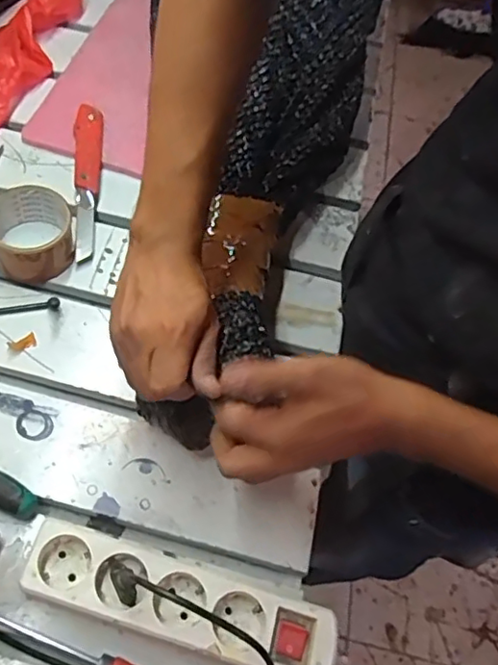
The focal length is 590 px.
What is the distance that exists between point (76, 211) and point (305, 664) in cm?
47.1

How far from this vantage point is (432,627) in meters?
1.247

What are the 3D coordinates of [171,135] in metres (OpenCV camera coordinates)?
(-0.057, -0.140, 0.424)

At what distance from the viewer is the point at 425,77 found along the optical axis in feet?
7.122

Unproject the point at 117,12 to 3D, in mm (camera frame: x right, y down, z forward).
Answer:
(-181, -434, 800)

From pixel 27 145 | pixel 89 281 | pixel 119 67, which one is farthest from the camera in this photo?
pixel 119 67

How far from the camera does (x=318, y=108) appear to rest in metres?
0.672

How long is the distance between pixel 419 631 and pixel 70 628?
101.6 centimetres

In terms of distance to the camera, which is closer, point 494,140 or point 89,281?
point 494,140

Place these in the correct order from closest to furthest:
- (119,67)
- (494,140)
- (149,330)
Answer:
1. (494,140)
2. (149,330)
3. (119,67)

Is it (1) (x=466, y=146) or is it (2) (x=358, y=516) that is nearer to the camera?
(1) (x=466, y=146)

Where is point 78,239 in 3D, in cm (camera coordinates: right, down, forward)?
(-18.2, -9.9, 61.1)

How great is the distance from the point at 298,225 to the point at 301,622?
1.306 ft

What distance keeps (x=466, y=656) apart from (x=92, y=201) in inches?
45.55

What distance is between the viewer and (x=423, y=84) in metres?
2.152

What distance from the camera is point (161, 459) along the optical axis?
0.508m

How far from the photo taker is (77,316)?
22.36 inches

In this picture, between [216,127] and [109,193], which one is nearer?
[216,127]

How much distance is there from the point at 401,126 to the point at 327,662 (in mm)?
1885

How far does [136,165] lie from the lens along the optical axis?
0.686m

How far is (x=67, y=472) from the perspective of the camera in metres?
0.488

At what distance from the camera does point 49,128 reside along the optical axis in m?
0.674

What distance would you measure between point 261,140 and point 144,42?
27.1 centimetres
